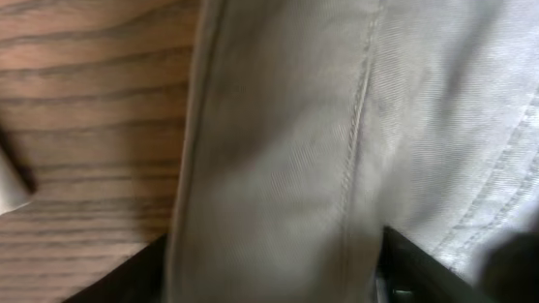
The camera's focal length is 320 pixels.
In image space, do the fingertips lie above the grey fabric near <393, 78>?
No.
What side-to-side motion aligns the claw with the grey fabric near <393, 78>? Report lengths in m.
0.029 meters to the right, approximately.
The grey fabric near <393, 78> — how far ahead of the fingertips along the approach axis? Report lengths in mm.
11 millimeters from the fingertips.
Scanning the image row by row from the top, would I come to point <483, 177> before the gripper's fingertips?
Yes.
